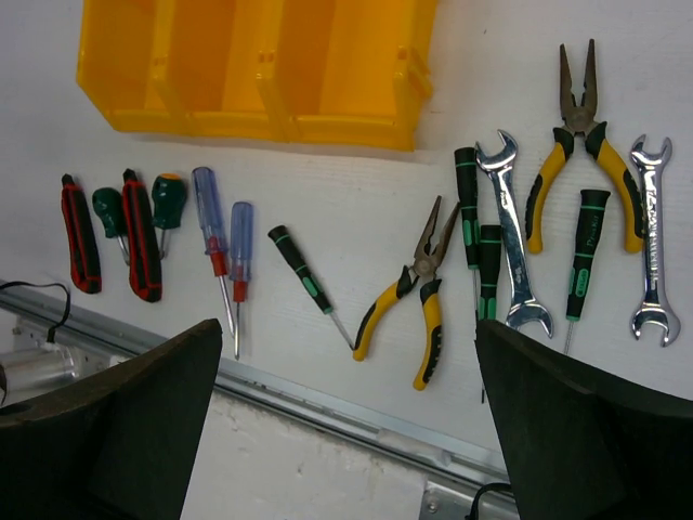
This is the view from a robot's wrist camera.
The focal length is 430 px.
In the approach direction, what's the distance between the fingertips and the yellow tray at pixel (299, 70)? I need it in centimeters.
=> ~28.4 cm
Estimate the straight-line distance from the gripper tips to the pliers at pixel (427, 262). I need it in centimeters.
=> ~22.0 cm
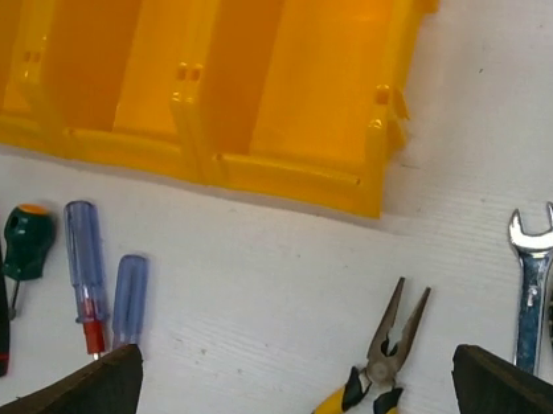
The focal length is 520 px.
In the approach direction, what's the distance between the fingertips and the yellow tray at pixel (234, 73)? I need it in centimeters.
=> ~23.0 cm
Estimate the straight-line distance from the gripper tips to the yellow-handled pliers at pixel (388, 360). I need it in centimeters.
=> ~18.8 cm
